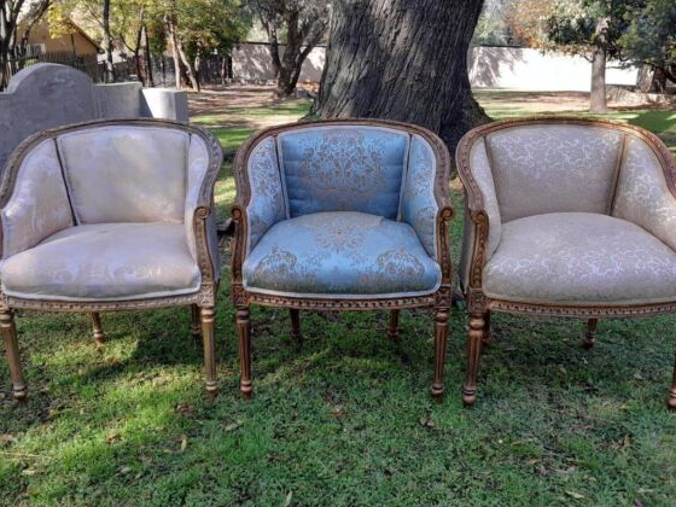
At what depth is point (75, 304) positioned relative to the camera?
2.56 m

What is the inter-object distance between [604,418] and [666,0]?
1385 cm

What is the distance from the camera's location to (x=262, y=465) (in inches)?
92.0

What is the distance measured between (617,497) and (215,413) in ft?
4.96

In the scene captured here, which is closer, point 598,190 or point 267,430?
point 267,430

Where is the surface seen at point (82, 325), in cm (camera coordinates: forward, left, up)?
(347, 135, -38)

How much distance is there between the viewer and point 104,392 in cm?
283

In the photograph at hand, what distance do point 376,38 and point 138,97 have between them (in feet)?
14.7

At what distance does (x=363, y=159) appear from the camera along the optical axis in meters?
3.03

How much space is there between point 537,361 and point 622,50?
1713 cm

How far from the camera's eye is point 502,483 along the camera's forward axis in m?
2.24

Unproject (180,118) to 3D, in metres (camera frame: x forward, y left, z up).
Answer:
(8.24, 1.96, 1.68)

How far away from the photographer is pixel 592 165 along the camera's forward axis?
302 centimetres

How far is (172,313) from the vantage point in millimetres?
3581

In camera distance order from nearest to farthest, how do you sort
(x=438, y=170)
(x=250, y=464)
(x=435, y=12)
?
(x=250, y=464), (x=438, y=170), (x=435, y=12)

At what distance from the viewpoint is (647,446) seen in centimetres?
245

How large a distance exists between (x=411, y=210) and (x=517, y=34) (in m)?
41.3

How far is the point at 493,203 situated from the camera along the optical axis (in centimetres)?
273

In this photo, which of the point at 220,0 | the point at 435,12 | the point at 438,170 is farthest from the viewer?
the point at 220,0

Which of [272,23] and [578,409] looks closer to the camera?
[578,409]

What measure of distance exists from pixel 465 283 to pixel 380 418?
65 cm

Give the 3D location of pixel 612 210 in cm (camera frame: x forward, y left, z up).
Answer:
(303, -125, 20)

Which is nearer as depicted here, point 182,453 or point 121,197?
point 182,453
